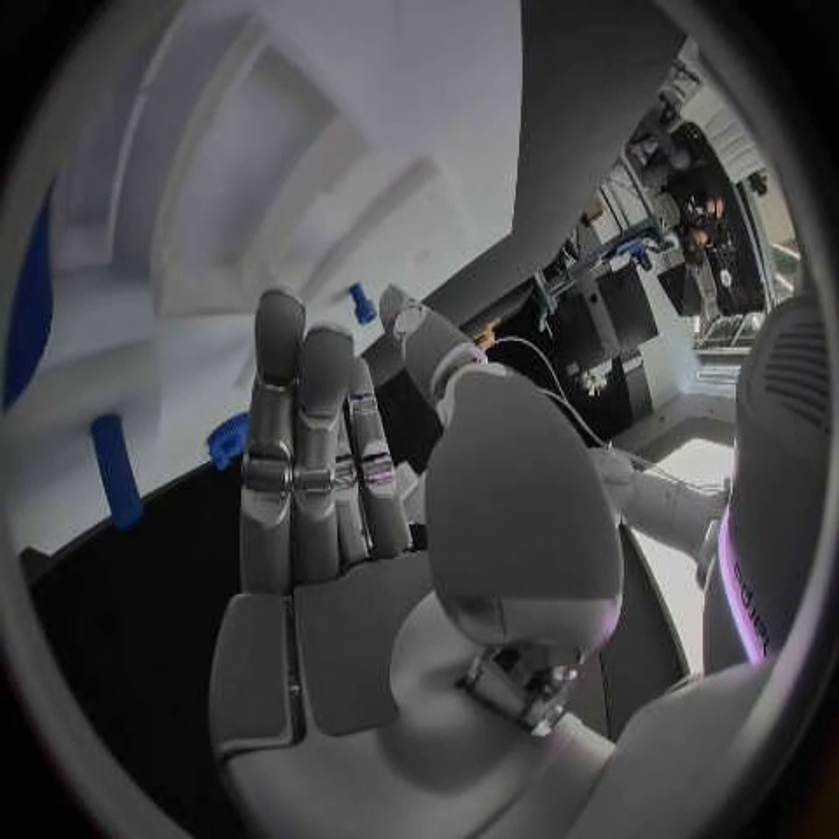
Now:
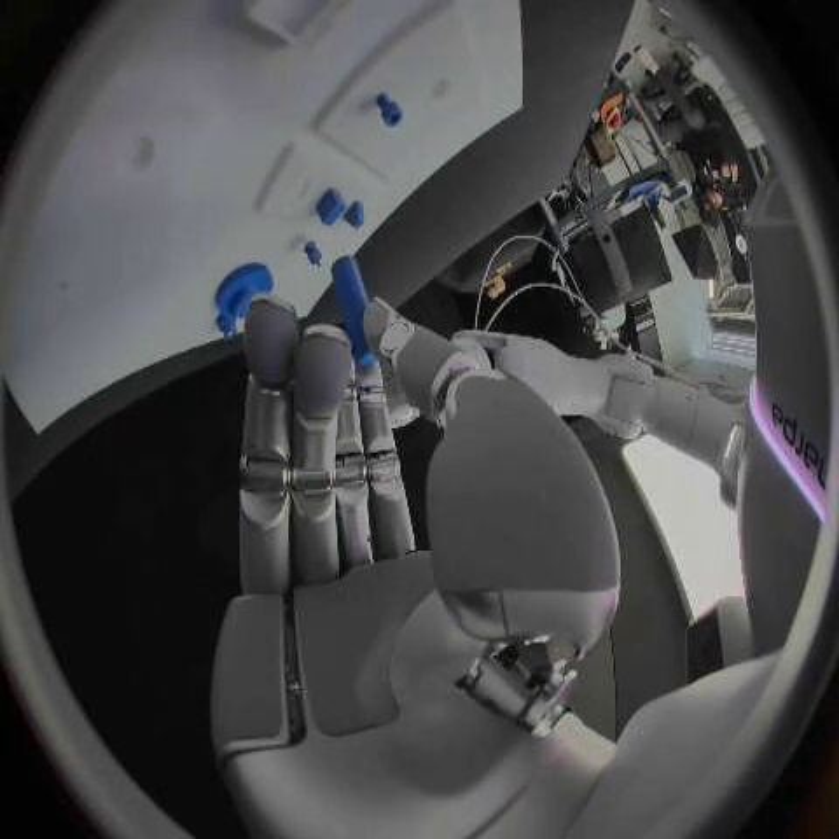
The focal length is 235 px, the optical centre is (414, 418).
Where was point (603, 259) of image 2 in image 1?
[591, 322]
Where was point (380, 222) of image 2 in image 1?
[365, 347]
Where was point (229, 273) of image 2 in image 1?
[218, 425]
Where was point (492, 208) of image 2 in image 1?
[479, 300]
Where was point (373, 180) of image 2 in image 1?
[355, 330]
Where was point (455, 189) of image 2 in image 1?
[442, 301]
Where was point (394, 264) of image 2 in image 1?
[381, 361]
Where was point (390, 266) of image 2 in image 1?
[378, 363]
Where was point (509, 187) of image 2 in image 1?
[497, 283]
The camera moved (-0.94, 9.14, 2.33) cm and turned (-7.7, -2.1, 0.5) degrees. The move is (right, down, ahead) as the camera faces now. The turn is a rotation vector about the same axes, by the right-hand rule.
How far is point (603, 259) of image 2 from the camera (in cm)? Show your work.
Match in image 1: (591, 322)
Lens distortion: too large to triangulate
Depth by eye ≈ 79.2 cm
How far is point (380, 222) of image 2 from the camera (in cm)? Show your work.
Match in image 1: (365, 347)
Lens distortion: too large to triangulate
Depth by eye ≈ 26.6 cm
